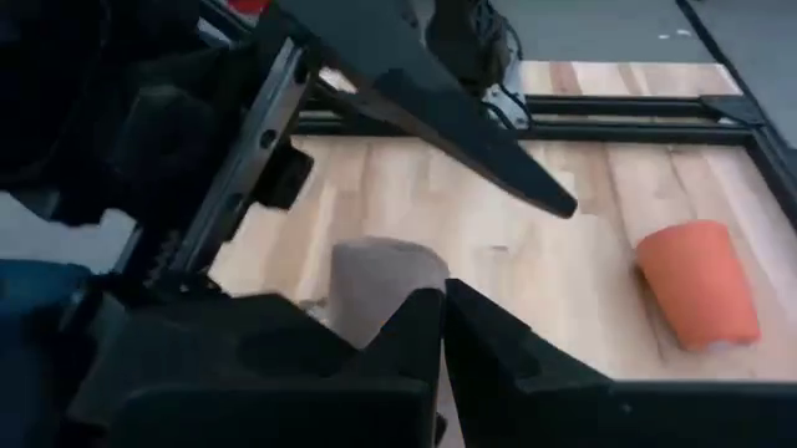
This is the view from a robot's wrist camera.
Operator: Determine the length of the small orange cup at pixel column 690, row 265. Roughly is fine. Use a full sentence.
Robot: The object referred to as the small orange cup at pixel column 690, row 265 is roughly 10 centimeters long.
